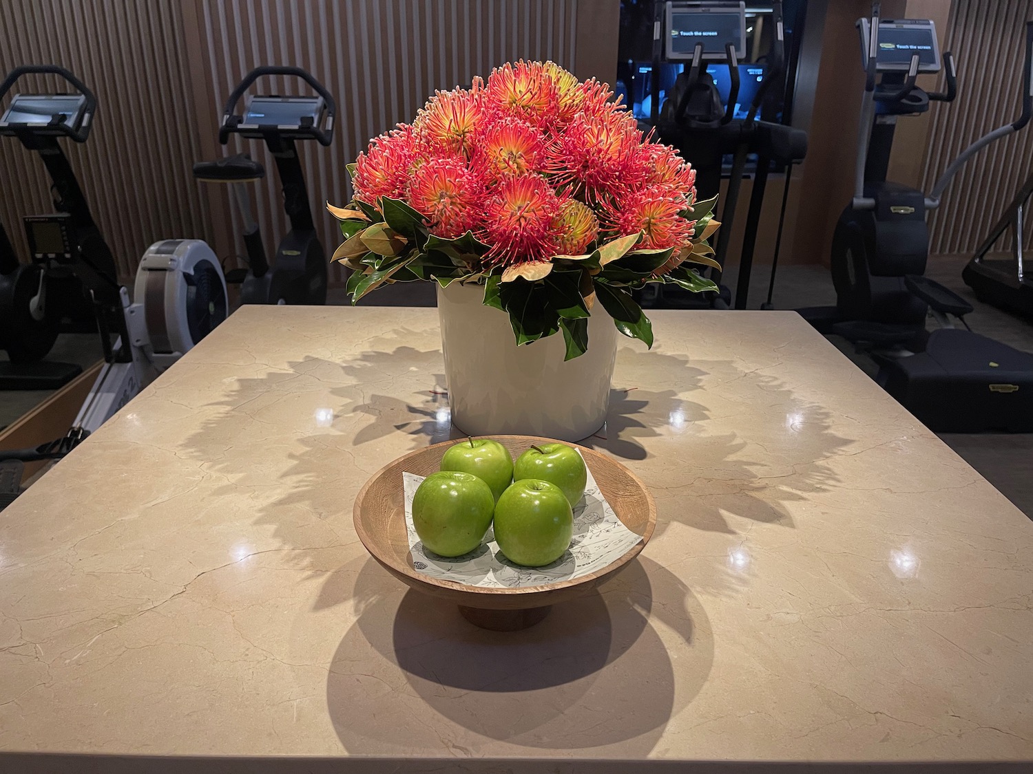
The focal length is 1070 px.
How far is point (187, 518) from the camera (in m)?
1.22
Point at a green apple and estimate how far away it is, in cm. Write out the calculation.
Location: (452, 512)
Endpoints: (442, 555), (461, 473)
Apparent size = √((461 - 442)² + (555 - 473)²) = 84 px
Real size ≈ 8.0 cm
Distance = focal length · real size / apparent size = 1070 · 8.0 / 84 = 101.9 cm
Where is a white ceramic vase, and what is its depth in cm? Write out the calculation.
Location: (520, 373)
Endpoints: (442, 342), (605, 406)
Apparent size = √((605 - 442)² + (406 - 342)²) = 175 px
Real size ≈ 22.1 cm
Distance = focal length · real size / apparent size = 1070 · 22.1 / 175 = 135.1 cm
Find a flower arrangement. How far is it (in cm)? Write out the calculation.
Location: (529, 203)
Endpoints: (352, 185), (715, 225)
Apparent size = √((715 - 352)² + (225 - 185)²) = 365 px
Real size ≈ 41.4 cm
Distance = focal length · real size / apparent size = 1070 · 41.4 / 365 = 121.4 cm
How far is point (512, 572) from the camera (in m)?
1.02
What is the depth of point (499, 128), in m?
1.19
